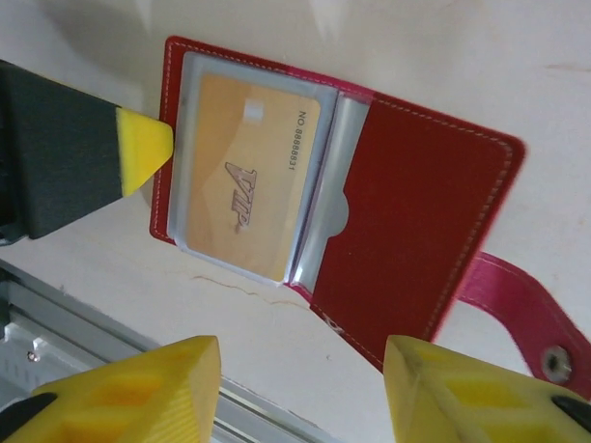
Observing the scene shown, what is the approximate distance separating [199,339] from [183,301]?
5.93 inches

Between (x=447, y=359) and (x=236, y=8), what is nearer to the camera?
(x=447, y=359)

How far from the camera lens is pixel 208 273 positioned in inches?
8.47

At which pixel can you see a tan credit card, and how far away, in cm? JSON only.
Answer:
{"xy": [246, 176], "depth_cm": 17.1}

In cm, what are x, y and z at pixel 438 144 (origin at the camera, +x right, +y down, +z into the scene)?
(5.1, -2.7, 13.3)

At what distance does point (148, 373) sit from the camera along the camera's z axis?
0.071 m

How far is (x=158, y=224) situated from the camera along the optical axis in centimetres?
21.0

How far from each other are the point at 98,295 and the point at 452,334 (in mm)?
220

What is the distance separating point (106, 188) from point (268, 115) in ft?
0.232

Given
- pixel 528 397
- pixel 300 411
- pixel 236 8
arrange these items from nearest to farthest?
pixel 528 397 → pixel 236 8 → pixel 300 411

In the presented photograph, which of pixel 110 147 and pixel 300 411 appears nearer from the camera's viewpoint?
pixel 110 147

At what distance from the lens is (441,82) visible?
0.470 ft

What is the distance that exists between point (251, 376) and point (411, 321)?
0.127 meters

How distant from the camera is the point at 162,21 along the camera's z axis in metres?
0.172

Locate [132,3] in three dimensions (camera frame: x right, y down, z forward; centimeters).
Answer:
(-7.5, -10.1, 17.4)

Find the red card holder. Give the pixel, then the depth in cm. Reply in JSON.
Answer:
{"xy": [425, 205], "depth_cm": 13.8}

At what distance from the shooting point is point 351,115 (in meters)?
0.156

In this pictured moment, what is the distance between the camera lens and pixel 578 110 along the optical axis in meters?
0.132

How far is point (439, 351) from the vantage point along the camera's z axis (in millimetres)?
80
